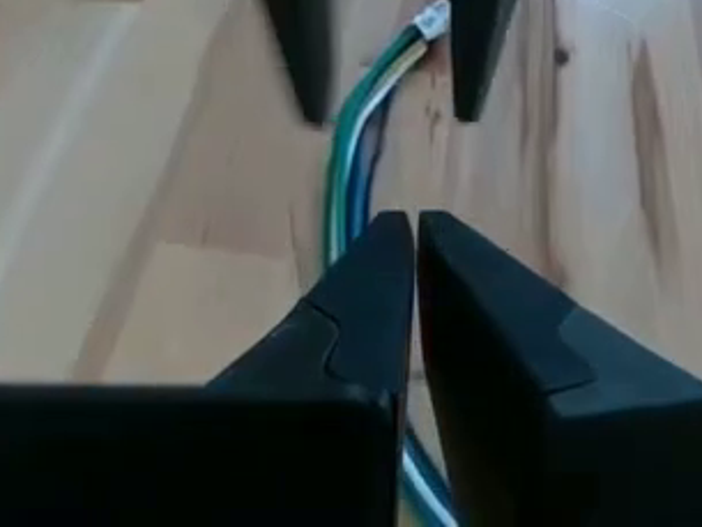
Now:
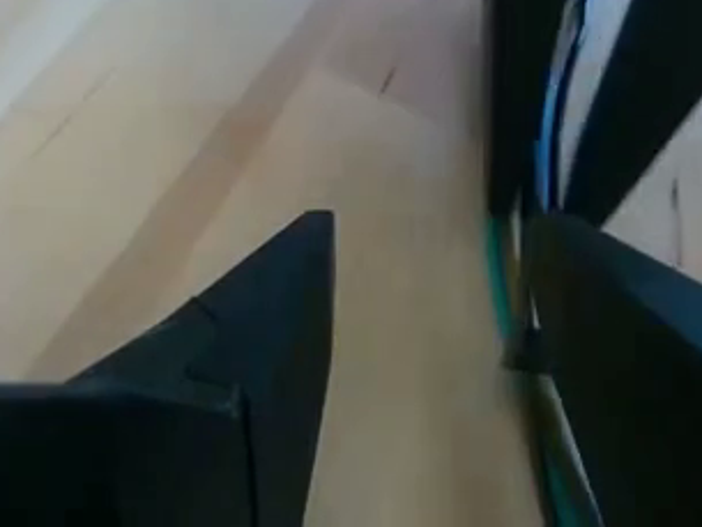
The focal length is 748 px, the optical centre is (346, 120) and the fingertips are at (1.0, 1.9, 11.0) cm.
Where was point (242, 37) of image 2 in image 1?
[108, 238]
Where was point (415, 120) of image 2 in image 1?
[235, 256]
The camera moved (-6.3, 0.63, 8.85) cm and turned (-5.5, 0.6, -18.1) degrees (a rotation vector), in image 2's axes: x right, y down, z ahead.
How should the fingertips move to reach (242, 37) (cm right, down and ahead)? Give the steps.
In image 1: (108, 238)
Lens distortion: small
With the camera's turn undone = (108, 238) rotated by (5.5, -0.6, 18.1) degrees = (87, 86)
Disparity in x = 87 - 242 = -155 px
Pixels from centre = 87 - 346 = -259 px
Depth = (focal length * move right - pixels from centre * move ahead) / disparity = (748 * (-6.3) - (-259) * 8.85) / (-155) = (-4712.4 - (-2292.15)) / (-155) = -2420.25 / (-155) = 15.6 cm
Right of the camera = (x - centre x) * depth / focal length = (242 - 346) * 15.6 / 748 = -2.2 cm
Down from the camera = (y - centre y) * depth / focal length = (37 - 120) * 15.6 / 748 = -1.7 cm
From the fingertips = (right, down, depth) - fingertips = (-2.2, -1.7, 15.6) - (1.0, 1.9, 11.0) = (-3.2, -3.6, 4.6) cm
Between the fingers? no
